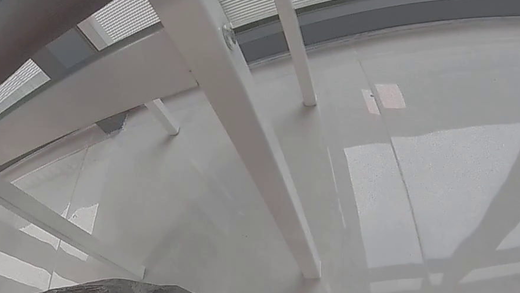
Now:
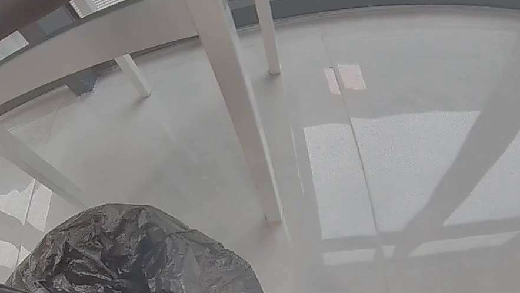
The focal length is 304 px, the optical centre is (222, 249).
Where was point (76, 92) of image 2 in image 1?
[106, 130]
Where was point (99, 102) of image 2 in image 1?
[128, 139]
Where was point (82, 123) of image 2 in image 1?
[110, 162]
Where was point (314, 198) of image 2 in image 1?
[358, 251]
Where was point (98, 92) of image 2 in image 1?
[127, 130]
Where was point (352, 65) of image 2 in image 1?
[390, 84]
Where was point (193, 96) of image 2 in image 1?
[223, 133]
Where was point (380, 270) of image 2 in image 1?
out of view
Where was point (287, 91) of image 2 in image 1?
[325, 123]
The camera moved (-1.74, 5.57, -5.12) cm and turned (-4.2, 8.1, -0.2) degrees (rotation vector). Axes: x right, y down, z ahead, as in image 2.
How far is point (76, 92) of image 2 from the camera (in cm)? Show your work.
Match in image 1: (106, 130)
Lens distortion: too large to triangulate
Depth ≈ 79.7 cm
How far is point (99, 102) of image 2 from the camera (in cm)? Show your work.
Match in image 1: (128, 139)
Lens distortion: too large to triangulate
Depth ≈ 76.3 cm
